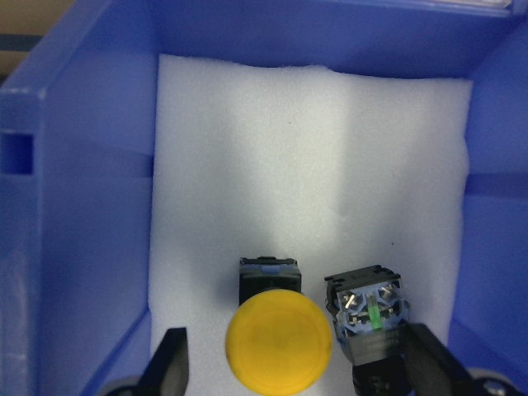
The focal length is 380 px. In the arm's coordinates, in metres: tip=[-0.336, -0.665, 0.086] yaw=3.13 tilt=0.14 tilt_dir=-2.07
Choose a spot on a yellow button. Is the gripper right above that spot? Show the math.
Yellow button: at (279, 333)
Where the gripper would land: (293, 336)
Offset right in the picture ≈ -0.008 m
Offset up in the picture ≈ 0.011 m
Picture right, in the arm's axes = (cos(yaw), sin(yaw)) = (cos(3.13), sin(3.13)) = (-1.000, 0.012)
Picture up, in the arm's axes = (-sin(yaw), cos(yaw)) = (-0.012, -1.000)
Move = offset right · picture right + offset up · picture up = -0.008 · (-1.000, 0.012) + 0.011 · (-0.012, -1.000) = (0.008, -0.011) m
New position = tip + move = (-0.336, -0.665) + (0.008, -0.011) = (-0.328, -0.676) m
Distance to move = √(0.008² + (-0.011)²) = 0.014 m
Lined up (within 0.02 m)? 0.014 < 0.02, so yes
